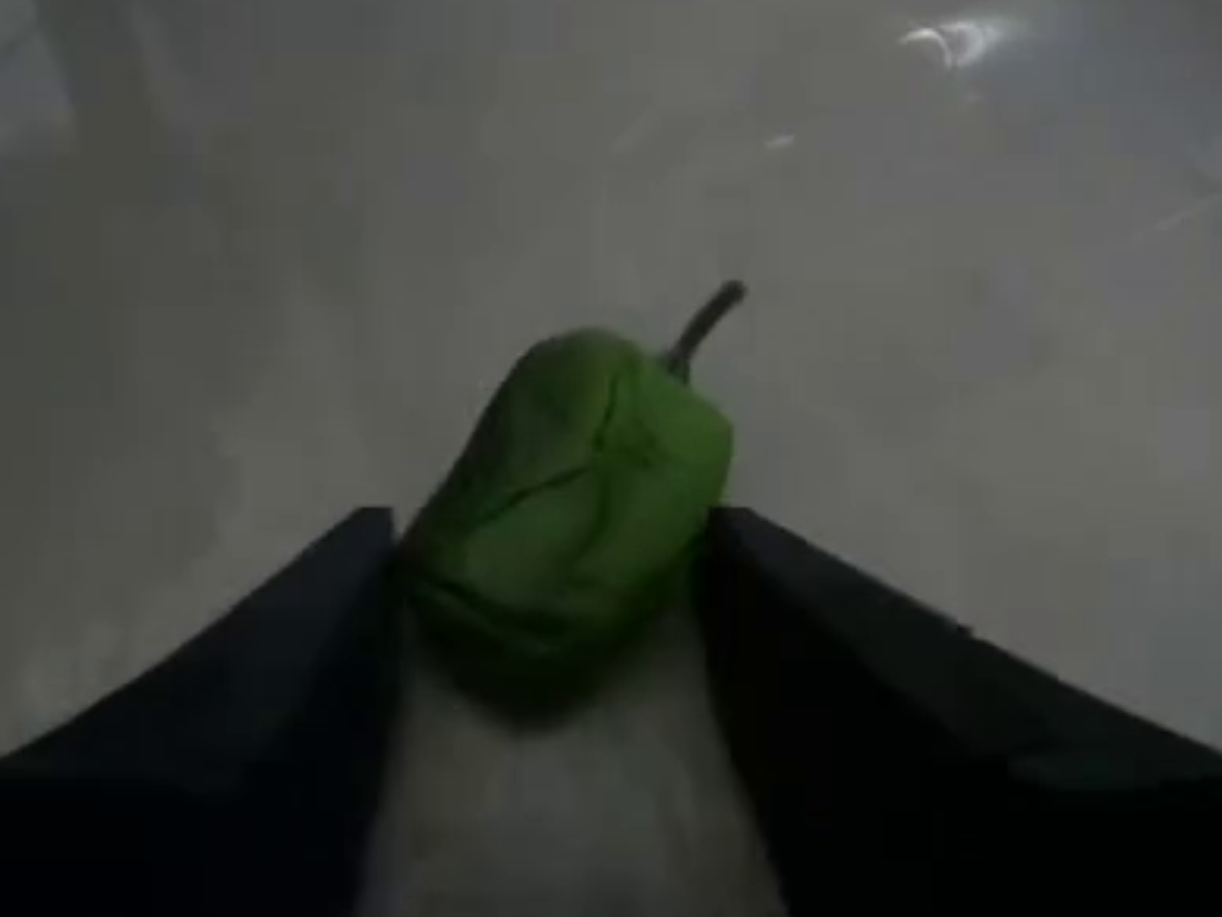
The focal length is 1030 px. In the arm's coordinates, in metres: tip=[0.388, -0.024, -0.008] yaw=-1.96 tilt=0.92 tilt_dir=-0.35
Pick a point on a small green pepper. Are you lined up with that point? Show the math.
Small green pepper: at (571, 493)
Going straight down, the gripper lands at: (561, 549)
Gap right in the image ≈ 0.001 m
Gap up in the image ≈ -0.001 m
Image right, in the arm's axes = (cos(yaw), sin(yaw)) = (cos(-1.96), sin(-1.96)) = (-0.379, -0.925)
Image up, in the arm's axes = (-sin(yaw), cos(yaw)) = (0.925, -0.379)
Move = gap right * image right + gap up * image up = 0.001 * (-0.379, -0.925) + (-0.001) * (0.925, -0.379) = (-0.001, -0.001) m
Target = tip + move = (0.388, -0.024) + (-0.001, -0.001) = (0.387, -0.025) m
Length of the move = sqrt((-0.001)^2 + (-0.001)^2) = 0.001 m
Lined up (within 0.02 m)? 0.001 < 0.02, so yes
